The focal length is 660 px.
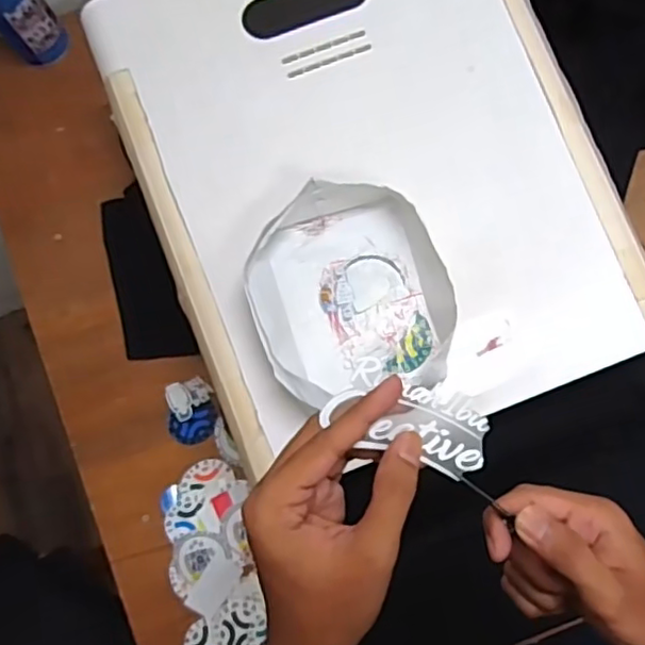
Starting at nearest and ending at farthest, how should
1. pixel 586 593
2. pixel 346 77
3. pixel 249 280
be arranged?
pixel 586 593 < pixel 249 280 < pixel 346 77

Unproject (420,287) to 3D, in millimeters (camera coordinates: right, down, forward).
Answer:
(88, -29, 576)

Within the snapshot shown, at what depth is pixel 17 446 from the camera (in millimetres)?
1638

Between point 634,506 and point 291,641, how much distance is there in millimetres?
481

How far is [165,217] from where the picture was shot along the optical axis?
0.63 metres

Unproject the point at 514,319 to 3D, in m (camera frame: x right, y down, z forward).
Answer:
(0.169, -0.002, 0.562)

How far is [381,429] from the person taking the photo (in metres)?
0.34

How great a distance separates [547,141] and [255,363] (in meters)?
0.33

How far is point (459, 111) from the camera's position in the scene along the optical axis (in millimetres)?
614

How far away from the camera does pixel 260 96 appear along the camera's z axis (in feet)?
2.12

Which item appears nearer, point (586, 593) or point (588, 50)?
point (586, 593)

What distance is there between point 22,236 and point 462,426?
660 millimetres

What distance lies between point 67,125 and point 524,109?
557mm

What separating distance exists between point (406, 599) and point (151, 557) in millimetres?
278

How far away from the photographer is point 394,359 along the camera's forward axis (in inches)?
22.24

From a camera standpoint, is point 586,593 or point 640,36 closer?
point 586,593

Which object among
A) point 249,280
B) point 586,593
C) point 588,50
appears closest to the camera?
point 586,593

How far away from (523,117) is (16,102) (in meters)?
0.61

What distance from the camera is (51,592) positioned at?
3.076 ft

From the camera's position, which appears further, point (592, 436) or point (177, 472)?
point (177, 472)

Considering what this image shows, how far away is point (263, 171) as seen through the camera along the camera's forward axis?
2.061 feet

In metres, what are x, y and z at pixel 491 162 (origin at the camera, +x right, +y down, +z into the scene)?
(0.155, -0.144, 0.598)

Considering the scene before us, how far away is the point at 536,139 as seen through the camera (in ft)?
1.96
